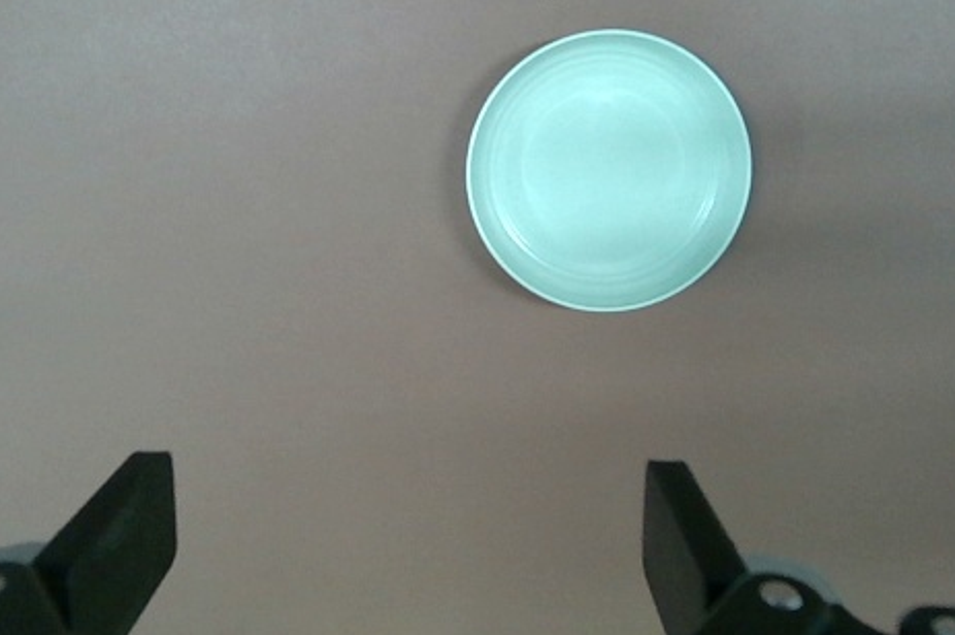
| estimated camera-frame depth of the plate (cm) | 53 |
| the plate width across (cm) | 18 |
